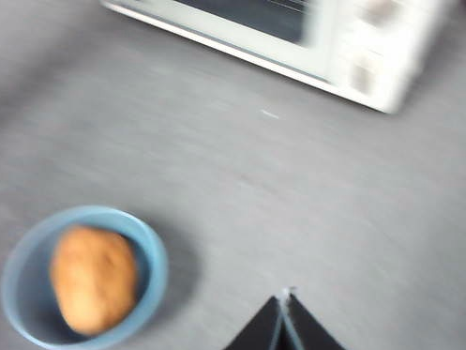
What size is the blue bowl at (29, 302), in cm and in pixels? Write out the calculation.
Actual span ≈ 12.4 cm
Edges: (33, 228), (135, 331)
Span in the image = √((135 − 33)² + (331 − 228)²) = 145 px
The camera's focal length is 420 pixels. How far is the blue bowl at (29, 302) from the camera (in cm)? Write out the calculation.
Distance = focal length × actual span ÷ span in the image = 420 × 12.4 ÷ 145 = 35.9 cm
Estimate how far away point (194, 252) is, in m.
0.407
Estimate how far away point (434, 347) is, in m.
0.371
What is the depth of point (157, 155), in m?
0.452
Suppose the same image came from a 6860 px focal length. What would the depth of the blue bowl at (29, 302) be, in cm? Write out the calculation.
Distance = focal length × actual span ÷ span in the image = 6860 × 12.4 ÷ 145 = 586.6 cm
